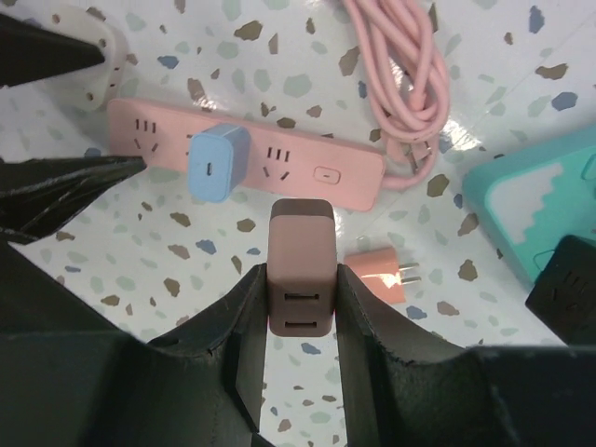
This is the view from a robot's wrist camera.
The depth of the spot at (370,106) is 26.4 cm.
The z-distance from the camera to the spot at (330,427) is 37.5 cm.
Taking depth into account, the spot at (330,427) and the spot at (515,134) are 32.1 cm apart.
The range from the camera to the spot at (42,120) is 29.9 cm.
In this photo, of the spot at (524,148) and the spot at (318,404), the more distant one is the spot at (318,404).
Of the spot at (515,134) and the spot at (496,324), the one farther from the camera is the spot at (496,324).
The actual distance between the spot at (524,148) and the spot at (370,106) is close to 11.5 cm.
